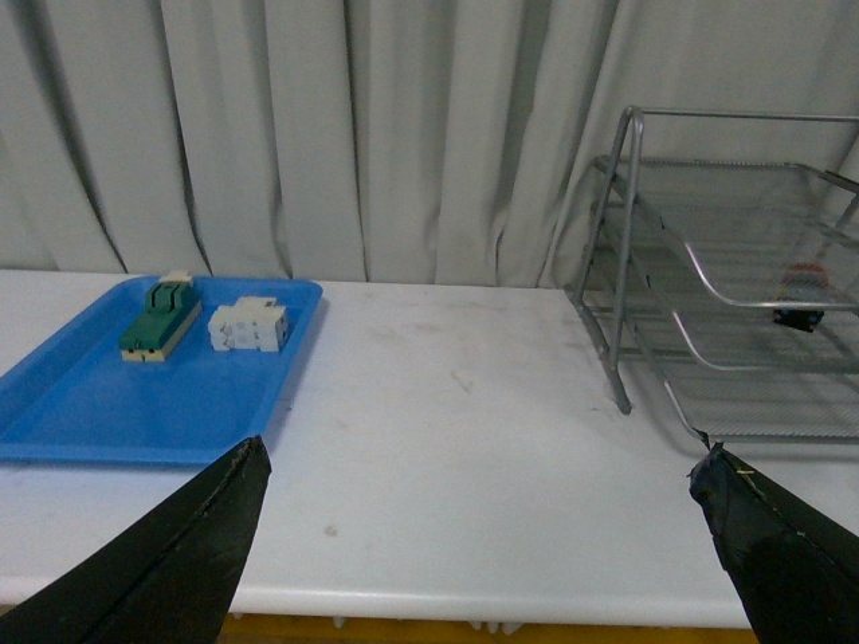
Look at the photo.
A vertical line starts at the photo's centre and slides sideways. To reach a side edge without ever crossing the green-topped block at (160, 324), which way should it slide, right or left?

Right.

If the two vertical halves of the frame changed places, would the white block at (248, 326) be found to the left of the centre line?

No.

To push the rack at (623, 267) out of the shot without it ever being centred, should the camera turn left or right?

Left.

